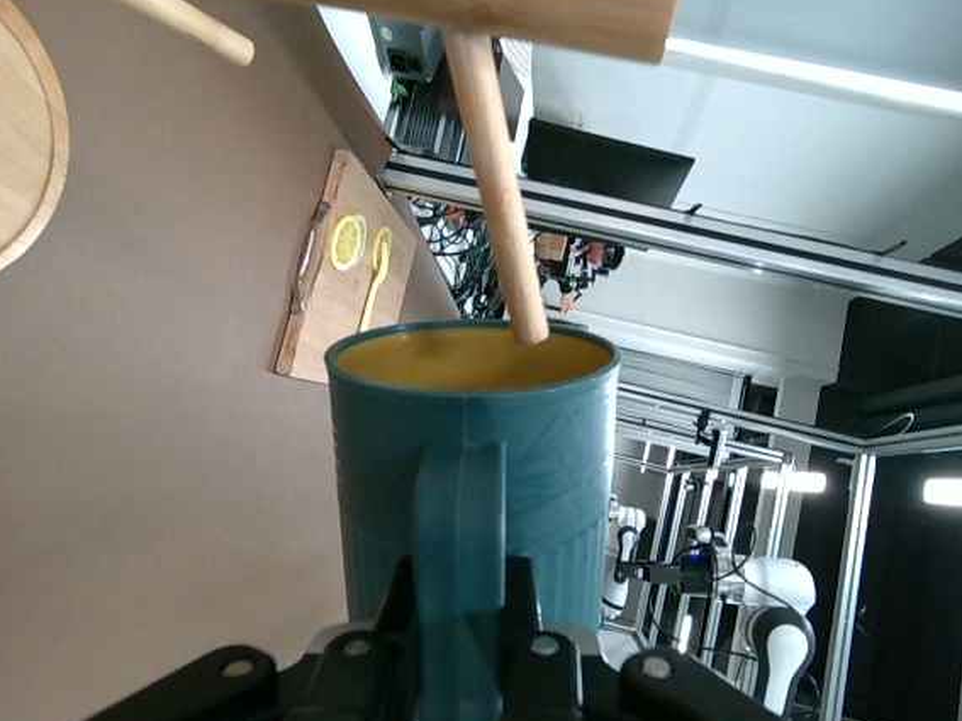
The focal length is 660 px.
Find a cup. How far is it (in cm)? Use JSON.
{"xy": [475, 435], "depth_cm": 14.7}
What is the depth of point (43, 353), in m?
0.360
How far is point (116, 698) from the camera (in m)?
0.506
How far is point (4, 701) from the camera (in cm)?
39.2
